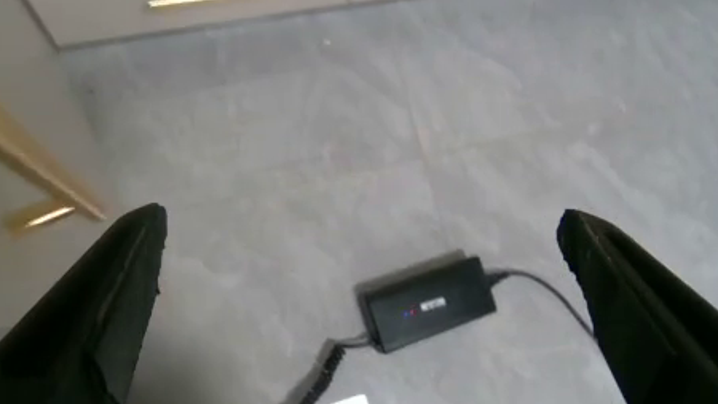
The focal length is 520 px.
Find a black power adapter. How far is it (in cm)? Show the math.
Location: (434, 299)
Edge pixels: (366, 324), (487, 278)
Apparent size = √((487 − 366)² + (324 − 278)²) = 129 px
Real size ≈ 22.3 cm
Depth = focal length × real size ÷ apparent size = 520 × 22.3 ÷ 129 = 89.9 cm
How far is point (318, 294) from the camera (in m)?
0.841
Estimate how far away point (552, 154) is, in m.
0.971
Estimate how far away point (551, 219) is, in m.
0.962
